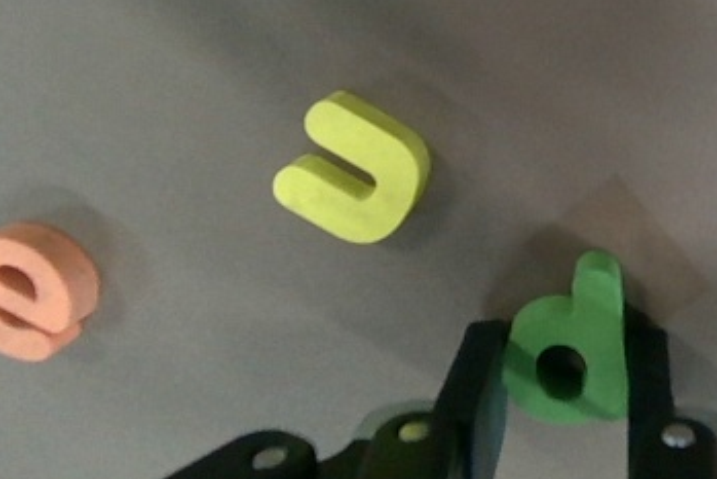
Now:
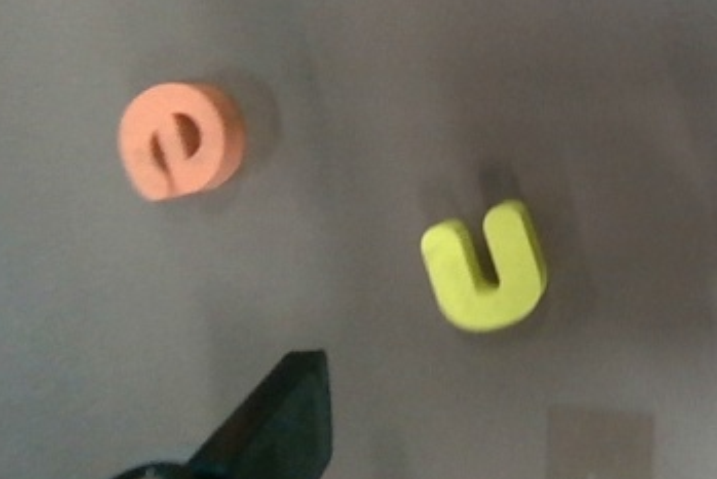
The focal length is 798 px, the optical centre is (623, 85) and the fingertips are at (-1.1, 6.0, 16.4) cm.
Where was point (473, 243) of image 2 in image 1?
[330, 163]
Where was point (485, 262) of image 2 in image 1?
[351, 169]
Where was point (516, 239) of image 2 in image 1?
[353, 127]
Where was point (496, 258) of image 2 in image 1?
[352, 159]
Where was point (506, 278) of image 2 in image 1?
[375, 169]
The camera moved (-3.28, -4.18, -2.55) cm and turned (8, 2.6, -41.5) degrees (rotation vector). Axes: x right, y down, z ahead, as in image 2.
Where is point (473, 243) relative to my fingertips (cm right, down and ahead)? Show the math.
Same point in image 1: (330, 163)
Lens distortion: small
Without the rotation = (330, 163) rotated by (-8, -2.6, 41.5) degrees = (273, 36)
Parallax in y = 36 - 243 = -207 px
Pixels from centre = 36 - 85 = -49 px
Depth = (focal length · move down - pixels from centre · move ahead) / parallax = (798 · (-4.18) - (-49) · (-2.55)) / (-207) = (-3335.64 - 124.95) / (-207) = -3460.59 / (-207) = 16.7 cm
Right of the camera = (x - centre x) · depth / focal length = (473 - 623) · 16.7 / 798 = -3.1 cm
Down from the camera = (y - centre y) · depth / focal length = (243 - 85) · 16.7 / 798 = 3.3 cm
Offset = (right, down, depth) - fingertips = (-3.1, 3.3, 16.7) - (-1.1, 6.0, 16.4) = (-2.0, -2.7, 0.3) cm
Would the fingertips close on that exact spot? no
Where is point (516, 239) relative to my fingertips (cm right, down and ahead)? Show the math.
Same point in image 1: (353, 127)
Lens distortion: small
Without the rotation = (353, 127) rotated by (-8, -2.6, 41.5) degrees = (317, 25)
Parallax in y = 25 - 239 = -214 px
Pixels from centre = 25 - 85 = -60 px
Depth = (focal length · move down - pixels from centre · move ahead) / parallax = (798 · (-4.18) - (-60) · (-2.55)) / (-214) = (-3335.64 - 153) / (-214) = -3488.64 / (-214) = 16.3 cm
Right of the camera = (x - centre x) · depth / focal length = (516 - 623) · 16.3 / 798 = -2.2 cm
Down from the camera = (y - centre y) · depth / focal length = (239 - 85) · 16.3 / 798 = 3.1 cm
Offset = (right, down, depth) - fingertips = (-2.2, 3.1, 16.3) - (-1.1, 6.0, 16.4) = (-1.1, -2.9, -0.1) cm
Would the fingertips close on that exact spot? no
